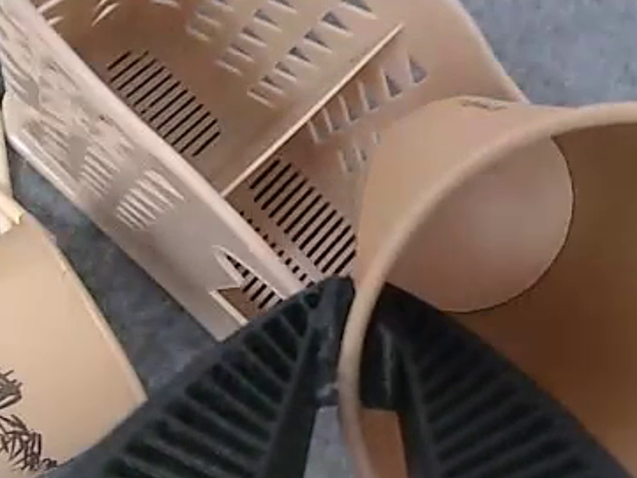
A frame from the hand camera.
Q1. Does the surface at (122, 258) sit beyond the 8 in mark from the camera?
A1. yes

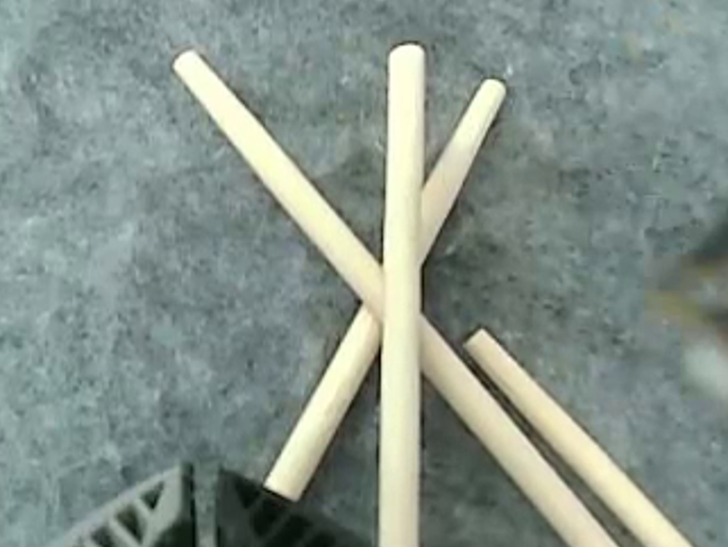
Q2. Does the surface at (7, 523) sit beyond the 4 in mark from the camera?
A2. yes

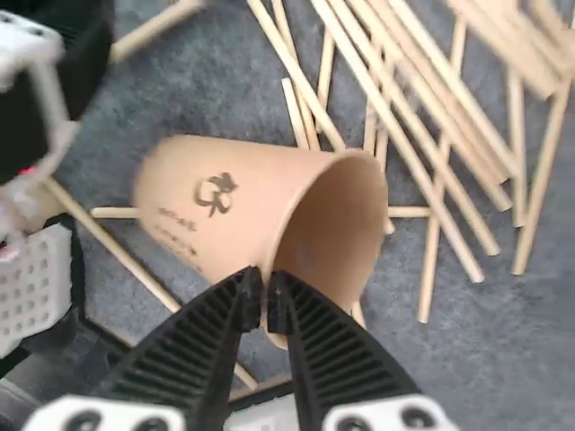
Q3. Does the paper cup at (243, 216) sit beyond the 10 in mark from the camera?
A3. no

